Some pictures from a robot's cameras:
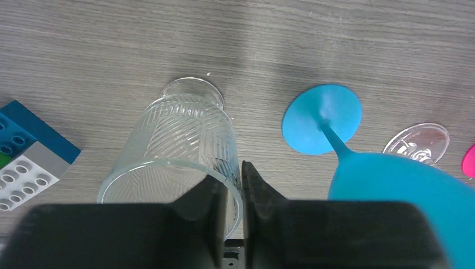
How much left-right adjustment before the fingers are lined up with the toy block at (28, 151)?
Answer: 156 mm to the left
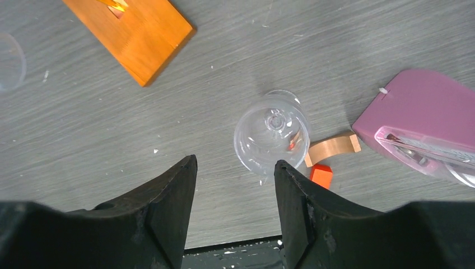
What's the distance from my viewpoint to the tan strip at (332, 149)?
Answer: ~339 mm
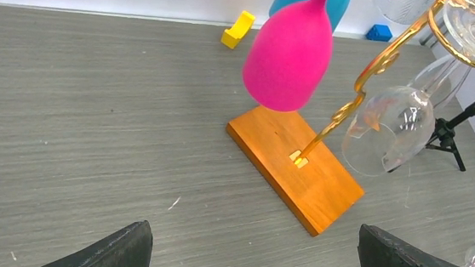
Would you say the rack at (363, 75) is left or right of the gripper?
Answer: Right
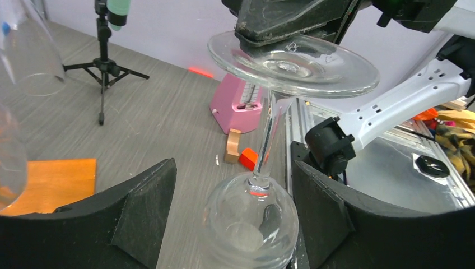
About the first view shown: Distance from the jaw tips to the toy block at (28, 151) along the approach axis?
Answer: ~26 mm
